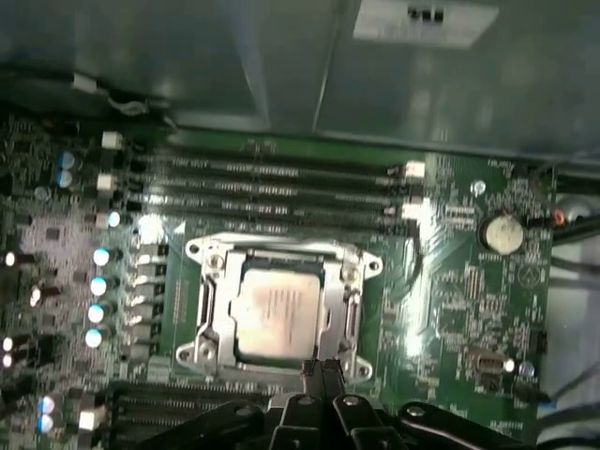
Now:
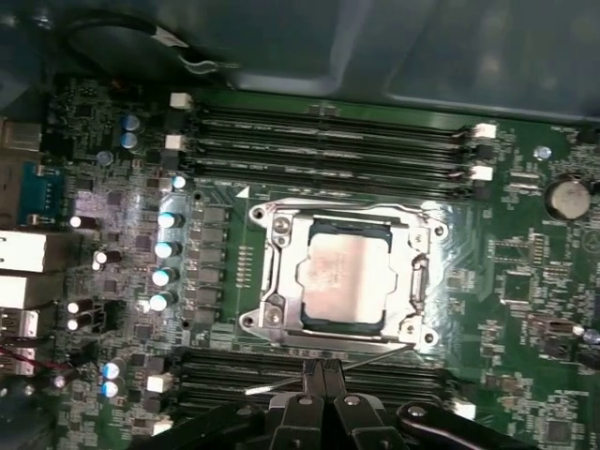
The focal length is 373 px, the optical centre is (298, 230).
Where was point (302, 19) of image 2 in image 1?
[208, 73]
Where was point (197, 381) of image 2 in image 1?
[133, 414]
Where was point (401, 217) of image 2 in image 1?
[337, 253]
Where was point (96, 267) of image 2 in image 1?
[33, 302]
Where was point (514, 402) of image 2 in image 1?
hidden
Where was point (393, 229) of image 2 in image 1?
[326, 265]
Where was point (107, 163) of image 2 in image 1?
[45, 199]
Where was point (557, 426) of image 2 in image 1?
out of view
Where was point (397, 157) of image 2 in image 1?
[332, 194]
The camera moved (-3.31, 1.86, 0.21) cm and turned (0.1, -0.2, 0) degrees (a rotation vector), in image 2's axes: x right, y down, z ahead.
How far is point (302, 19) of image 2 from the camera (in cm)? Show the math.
In image 1: (208, 73)
Lens distortion: small
With the camera's turn undone = (208, 73) rotated by (-0.1, 0.2, 0) degrees = (209, 74)
Shift in x = 209 - 302 = -93 px
Pixels from centre = 209 - 298 = -89 px
Depth = (focal length · move right - pixels from centre · move ahead) / shift = (373 · (-3.31) - (-89) · 0.21) / (-93) = (-1234.63 - (-18.69)) / (-93) = -1215.94 / (-93) = 13.1 cm
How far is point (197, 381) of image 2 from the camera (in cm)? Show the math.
In image 1: (133, 414)
Lens distortion: small
With the camera's turn undone = (133, 414) rotated by (-0.1, 0.2, 0) degrees = (134, 415)
Shift in x = 134 - 197 = -63 px
Pixels from centre = 134 - 298 = -164 px
Depth = (focal length · move right - pixels from centre · move ahead) / shift = (373 · (-3.31) - (-164) · 0.21) / (-63) = (-1234.63 - (-34.44)) / (-63) = -1200.19 / (-63) = 19.1 cm
